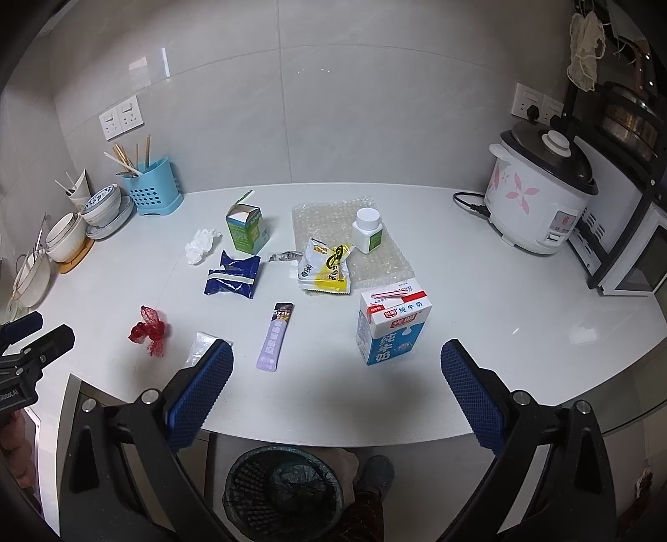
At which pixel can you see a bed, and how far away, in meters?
Not visible
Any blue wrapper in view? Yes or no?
Yes
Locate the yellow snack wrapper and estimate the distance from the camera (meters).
<327, 269>, 0.390 metres
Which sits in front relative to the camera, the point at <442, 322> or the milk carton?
milk carton
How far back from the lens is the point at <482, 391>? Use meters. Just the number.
0.071
